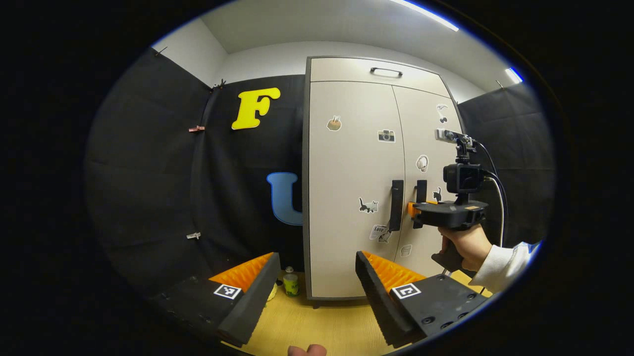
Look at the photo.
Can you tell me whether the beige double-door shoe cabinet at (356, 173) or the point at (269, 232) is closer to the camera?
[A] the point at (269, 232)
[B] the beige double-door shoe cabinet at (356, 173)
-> [B] the beige double-door shoe cabinet at (356, 173)
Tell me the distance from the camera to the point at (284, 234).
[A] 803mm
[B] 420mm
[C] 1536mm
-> [A] 803mm
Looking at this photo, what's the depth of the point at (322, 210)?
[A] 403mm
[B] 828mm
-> [A] 403mm
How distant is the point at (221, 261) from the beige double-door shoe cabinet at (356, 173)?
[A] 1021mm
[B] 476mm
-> [A] 1021mm
